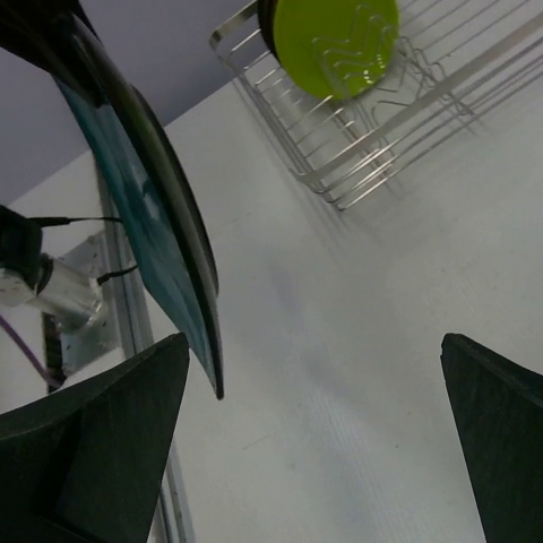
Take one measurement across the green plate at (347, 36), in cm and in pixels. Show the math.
True size ≈ 14.5 cm
Edges: (276, 49), (393, 49)
Size in pixels = 393 - 276 = 117 px
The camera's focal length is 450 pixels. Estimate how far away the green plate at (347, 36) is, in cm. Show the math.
Distance = focal length · true size / size in pixels = 450 · 14.5 / 117 = 55.8 cm
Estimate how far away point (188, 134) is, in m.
0.677
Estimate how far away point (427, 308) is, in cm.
41.8
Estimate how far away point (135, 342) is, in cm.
53.5
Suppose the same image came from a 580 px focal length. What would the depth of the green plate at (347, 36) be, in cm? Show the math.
Distance = focal length · true size / size in pixels = 580 · 14.5 / 117 = 71.9 cm
